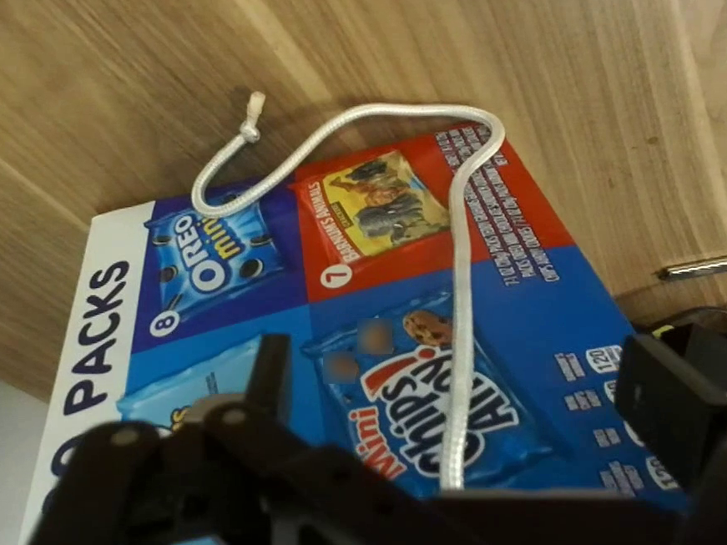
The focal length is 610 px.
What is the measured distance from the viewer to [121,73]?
11.82 inches

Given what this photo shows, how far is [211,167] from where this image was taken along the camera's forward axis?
33.3 cm

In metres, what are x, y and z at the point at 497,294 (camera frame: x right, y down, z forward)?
(0.051, 0.008, 0.237)

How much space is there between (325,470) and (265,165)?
0.903 feet

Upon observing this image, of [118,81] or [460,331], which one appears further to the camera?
[118,81]

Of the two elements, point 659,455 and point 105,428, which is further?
point 659,455

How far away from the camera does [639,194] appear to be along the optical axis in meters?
0.39

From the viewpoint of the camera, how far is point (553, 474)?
0.600 ft

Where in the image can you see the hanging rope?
(461,300)

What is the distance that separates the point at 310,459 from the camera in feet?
0.31

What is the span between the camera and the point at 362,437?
8.16 inches

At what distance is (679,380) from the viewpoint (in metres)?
0.14

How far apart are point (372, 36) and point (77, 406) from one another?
219mm

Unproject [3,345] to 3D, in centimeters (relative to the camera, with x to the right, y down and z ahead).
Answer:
(-25.7, 5.2, 42.9)

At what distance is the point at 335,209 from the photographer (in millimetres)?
300

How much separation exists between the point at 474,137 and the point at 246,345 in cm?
16.4

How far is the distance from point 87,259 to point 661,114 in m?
0.33

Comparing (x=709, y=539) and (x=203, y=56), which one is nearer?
(x=709, y=539)
